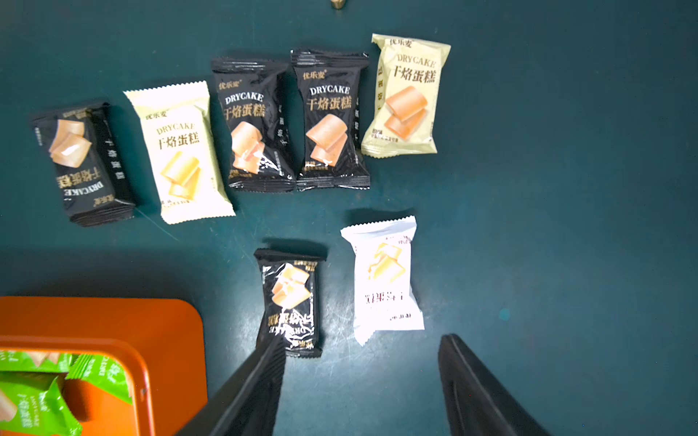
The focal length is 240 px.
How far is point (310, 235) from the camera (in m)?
0.200
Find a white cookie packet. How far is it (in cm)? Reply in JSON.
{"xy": [386, 309], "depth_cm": 19.2}
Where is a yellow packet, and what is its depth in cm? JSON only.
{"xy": [171, 108], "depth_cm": 17.8}
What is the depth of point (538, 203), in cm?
19.7
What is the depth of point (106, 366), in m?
0.185
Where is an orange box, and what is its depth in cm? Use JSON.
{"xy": [149, 333], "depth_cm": 16.5}
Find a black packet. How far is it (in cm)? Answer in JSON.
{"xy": [328, 73], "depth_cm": 17.0}
